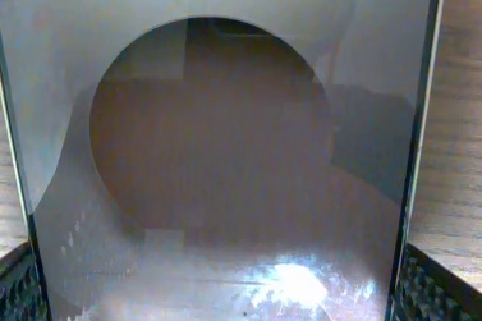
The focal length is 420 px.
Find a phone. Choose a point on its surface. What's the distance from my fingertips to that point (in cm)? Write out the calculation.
Where the fingertips would meet: at (222, 268), depth ≈ 9.5 cm
Phone: at (214, 17), depth ≈ 7.0 cm
Ahead = object depth − fingertip depth = 7.0 − 9.5 = -2.5 cm
Right of the fingertips ≈ -0.1 cm
Down from the fingertips ≈ -5.1 cm
Straight-line distance = √(ahead² + right² + down²) = √((-2.5)² + (-0.1)² + (-5.1)²) = 5.7 cm
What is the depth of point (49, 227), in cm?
8.4
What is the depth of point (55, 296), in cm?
9.0
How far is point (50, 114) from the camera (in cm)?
7.6
